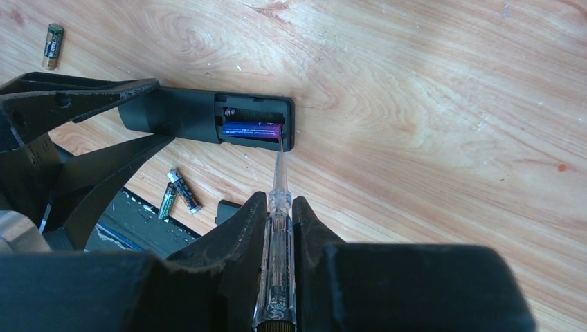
**Question:** Compared with the surface at x=504, y=26, is the surface at x=379, y=152 farther from the camera?
**Answer:** Yes

**Question:** Looking at this photo, is the surface at x=487, y=193 farther from the camera than the surface at x=210, y=176?
**Answer:** No

**Question:** The surface at x=129, y=138 and the surface at x=487, y=193: distance?
**Answer:** 0.284 meters

**Question:** What depth does the camera see the surface at x=129, y=138 at?
**Answer:** 0.271 meters

**Question:** Compute the depth of the surface at x=549, y=137 in camera coordinates.
**Answer:** 0.153 meters

**Question:** Estimate how far the surface at x=210, y=176 lies from the surface at x=549, y=137 in the physical scene.
**Answer:** 0.225 meters

**Question:** Determine whether the surface at x=351, y=124 is located at a distance greater than 0.4 meters from the camera.
**Answer:** No

